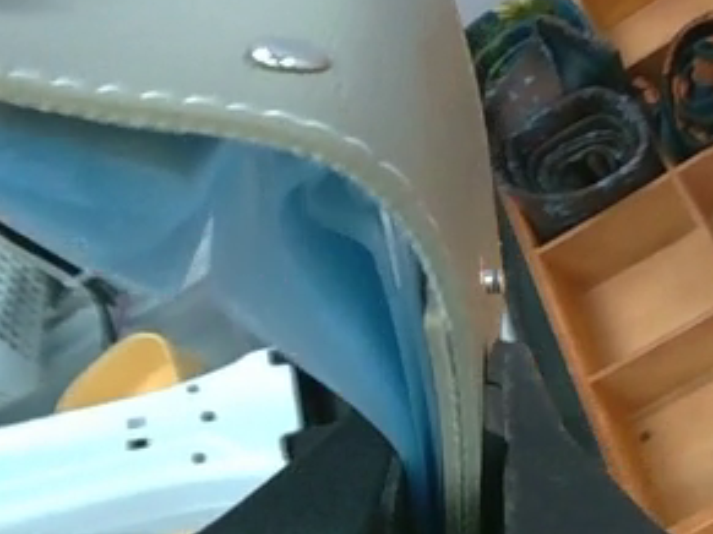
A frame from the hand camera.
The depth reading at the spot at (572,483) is 9 centimetres.
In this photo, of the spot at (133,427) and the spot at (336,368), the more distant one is the spot at (133,427).
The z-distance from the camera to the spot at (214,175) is 10 centimetres.
